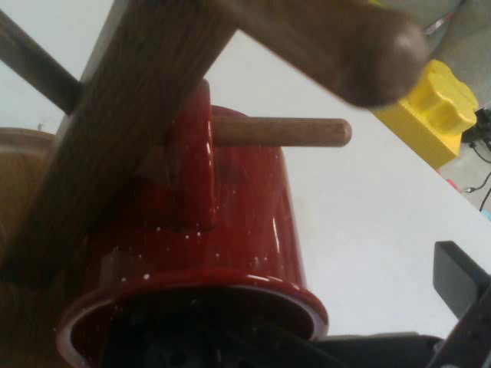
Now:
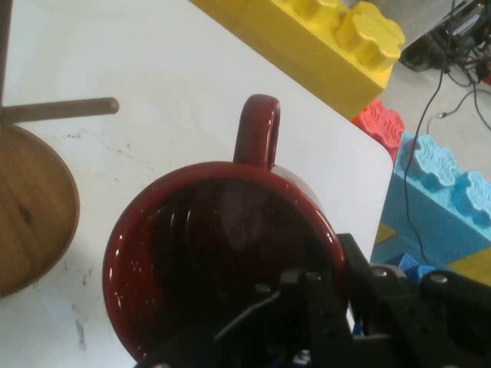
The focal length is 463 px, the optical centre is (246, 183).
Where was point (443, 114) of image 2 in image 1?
[471, 189]
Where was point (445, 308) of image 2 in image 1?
out of view
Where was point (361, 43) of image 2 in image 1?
[437, 103]
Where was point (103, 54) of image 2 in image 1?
hidden
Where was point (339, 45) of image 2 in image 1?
[410, 103]
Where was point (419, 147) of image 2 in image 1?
hidden
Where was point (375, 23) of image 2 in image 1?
[449, 84]
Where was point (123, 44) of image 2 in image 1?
[216, 70]
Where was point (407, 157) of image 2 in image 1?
hidden
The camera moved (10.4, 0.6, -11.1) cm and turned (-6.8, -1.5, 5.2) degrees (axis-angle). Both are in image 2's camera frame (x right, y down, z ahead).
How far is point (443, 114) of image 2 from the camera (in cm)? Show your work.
Same point in image 1: (471, 189)
Lens distortion: small
Corrected for the turn = (471, 189) rotated by (6.8, 1.5, -5.2) degrees = (485, 112)
Shift in x = 485 - 443 = 42 px
Pixels from centre = 485 - 246 = 239 px
Depth = (focal length * move right - pixels from centre * move ahead) / shift = (463 * 10.4 - 239 * (-11.1)) / 42 = (4815.2 - (-2652.9)) / 42 = 7468.1 / 42 = 177.8 cm
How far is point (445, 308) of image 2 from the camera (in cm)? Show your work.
Same point in image 1: out of view, so can't triangulate
Estimated depth ≈ 13.6 cm
